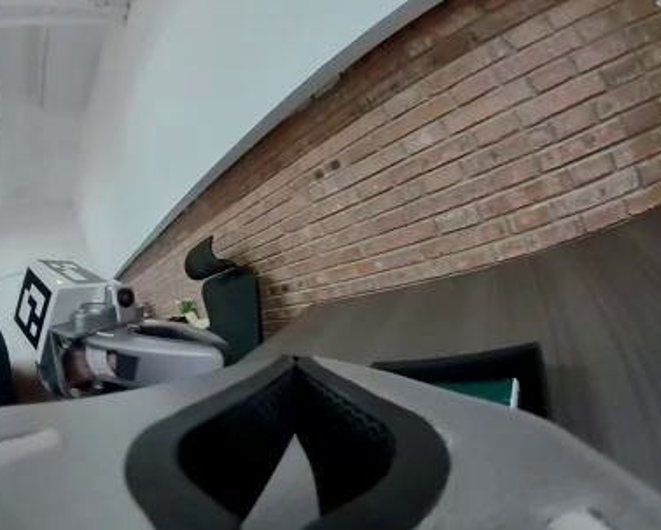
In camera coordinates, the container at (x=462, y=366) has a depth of 0.27 meters.
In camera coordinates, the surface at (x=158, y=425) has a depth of 0.05 meters.
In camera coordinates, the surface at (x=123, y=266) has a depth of 1.98 meters.
